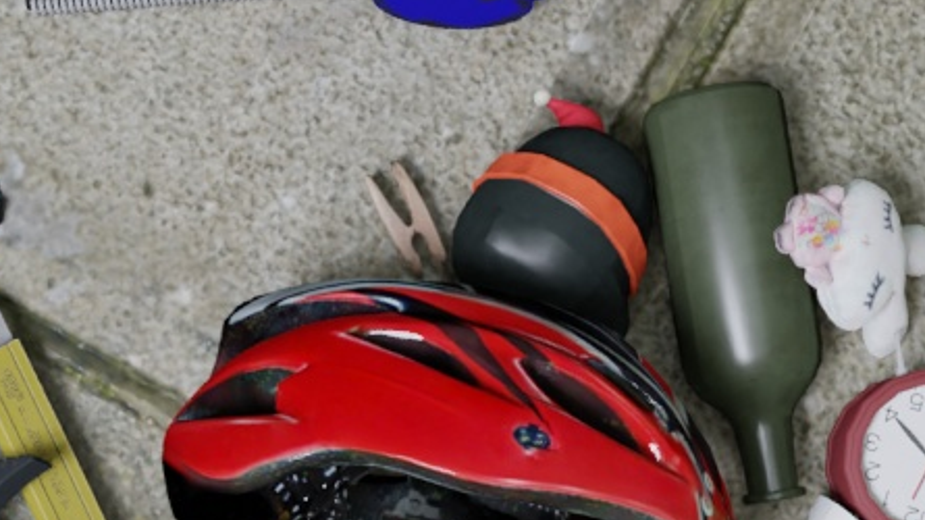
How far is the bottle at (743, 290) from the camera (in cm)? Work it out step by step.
Edges: (708, 85), (775, 500)
Real span: about 21.1 cm
Span in pixels = sqrt((775 - 708)^2 + (500 - 85)^2) = 420 px
Focal length: about 1910 px
Distance from the camera = focal length * real span / span in pixels = 1910 * 21.1 / 420 = 96.0 cm
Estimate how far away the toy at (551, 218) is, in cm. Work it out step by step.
Edges: (587, 105), (522, 305)
Real span: about 10.4 cm
Span in pixels = sqrt((587 - 522)^2 + (305 - 105)^2) = 210 px
Distance from the camera = focal length * real span / span in pixels = 1910 * 10.4 / 210 = 94.6 cm
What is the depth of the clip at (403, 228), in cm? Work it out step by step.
Edges: (388, 164), (445, 276)
Real span: about 6.5 cm
Span in pixels = sqrt((445 - 388)^2 + (276 - 164)^2) = 126 px
Distance from the camera = focal length * real span / span in pixels = 1910 * 6.5 / 126 = 98.5 cm
